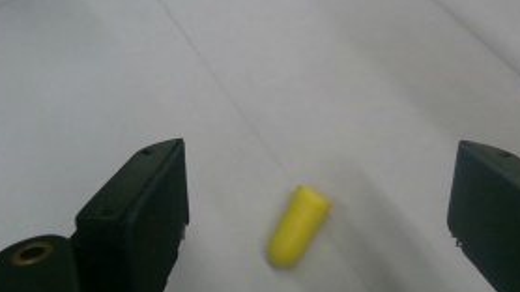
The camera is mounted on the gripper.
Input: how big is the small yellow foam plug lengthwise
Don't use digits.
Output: One inch
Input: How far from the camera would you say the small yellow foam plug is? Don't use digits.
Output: Five inches
